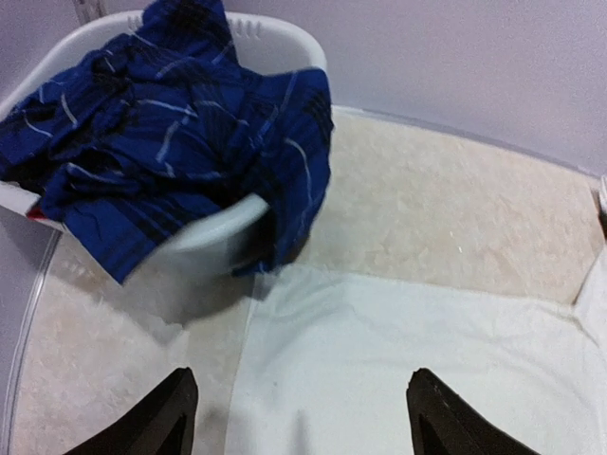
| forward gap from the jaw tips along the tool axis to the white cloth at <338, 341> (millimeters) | 161 |
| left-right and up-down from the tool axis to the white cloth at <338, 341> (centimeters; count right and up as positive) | (+3.5, -14.4) |
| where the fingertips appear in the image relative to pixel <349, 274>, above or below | below |
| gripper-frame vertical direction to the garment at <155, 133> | up |
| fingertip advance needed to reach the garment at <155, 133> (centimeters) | 13.8 |
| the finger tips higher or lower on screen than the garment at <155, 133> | lower |
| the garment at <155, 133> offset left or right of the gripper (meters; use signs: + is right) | -0.098 |
